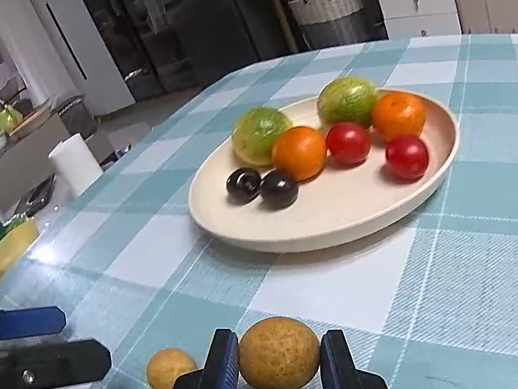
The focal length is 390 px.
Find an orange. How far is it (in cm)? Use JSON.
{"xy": [299, 149], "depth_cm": 26.0}
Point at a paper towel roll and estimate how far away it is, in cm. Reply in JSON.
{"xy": [75, 166], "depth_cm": 62.0}
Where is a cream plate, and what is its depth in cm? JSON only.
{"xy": [341, 206], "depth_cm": 24.5}
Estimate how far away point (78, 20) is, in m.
2.307
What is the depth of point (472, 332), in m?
0.152
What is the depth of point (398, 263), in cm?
19.8
